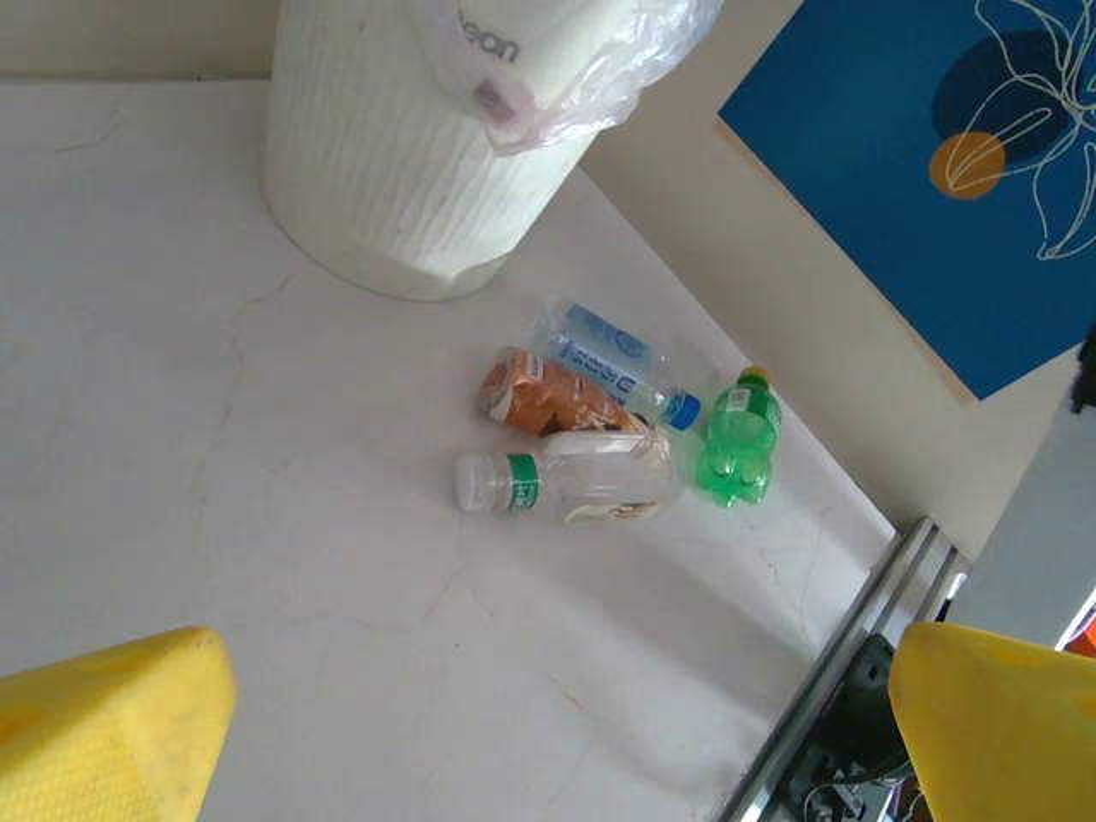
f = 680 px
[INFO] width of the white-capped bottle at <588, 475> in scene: 0.063m
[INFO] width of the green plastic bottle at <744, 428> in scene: 0.057m
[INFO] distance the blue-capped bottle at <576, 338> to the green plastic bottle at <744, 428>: 0.169m
